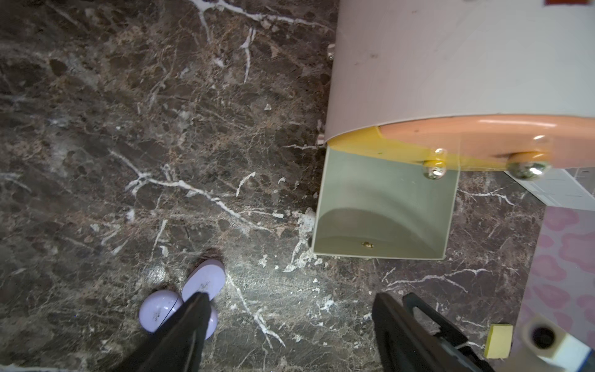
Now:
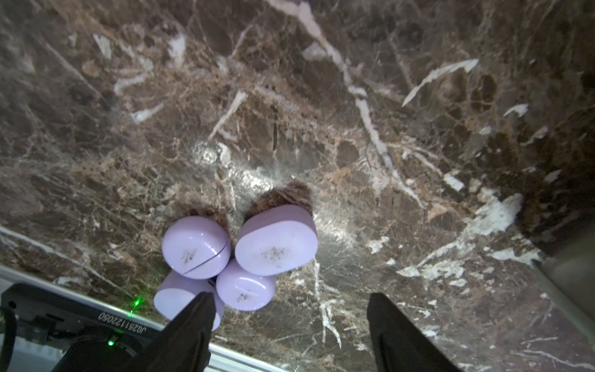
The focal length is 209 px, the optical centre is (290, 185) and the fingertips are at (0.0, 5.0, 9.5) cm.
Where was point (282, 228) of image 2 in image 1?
[202, 271]
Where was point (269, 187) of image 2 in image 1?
[193, 256]
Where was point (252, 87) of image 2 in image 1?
[168, 216]
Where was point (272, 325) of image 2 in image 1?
[230, 352]
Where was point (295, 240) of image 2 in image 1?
[211, 275]
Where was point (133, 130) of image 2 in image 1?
[112, 259]
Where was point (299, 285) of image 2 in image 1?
[234, 309]
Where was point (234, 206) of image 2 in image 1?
[177, 276]
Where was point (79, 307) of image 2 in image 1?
out of view
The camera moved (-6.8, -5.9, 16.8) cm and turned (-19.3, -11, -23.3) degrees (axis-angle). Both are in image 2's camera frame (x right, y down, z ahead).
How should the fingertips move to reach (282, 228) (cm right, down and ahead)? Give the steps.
Match in image 1: (202, 271)
Lens distortion: small, but non-square pixels can throw off triangulation
Estimated depth ≈ 13.3 cm
Right of the camera ≈ -0.5 cm
Down from the camera ≈ 2.5 cm
Offset = (right, down, depth) - fingertips = (-0.5, 2.5, 13.3) - (0.0, 5.0, 9.5) = (-0.5, -2.5, 3.8) cm
Between the fingers? no
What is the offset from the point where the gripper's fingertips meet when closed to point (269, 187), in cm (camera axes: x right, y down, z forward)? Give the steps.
Match in image 1: (193, 256)
Lens distortion: small, but non-square pixels can throw off triangulation
Estimated depth ≈ 14.9 cm
Right of the camera = (x - centre x) · depth / focal length = (269 - 290) · 14.9 / 209 = -1.5 cm
Down from the camera = (y - centre y) · depth / focal length = (187 - 185) · 14.9 / 209 = 0.1 cm
Offset = (right, down, depth) - fingertips = (-1.5, 0.1, 14.9) - (0.0, 5.0, 9.5) = (-1.5, -4.9, 5.4) cm
Between the fingers? no
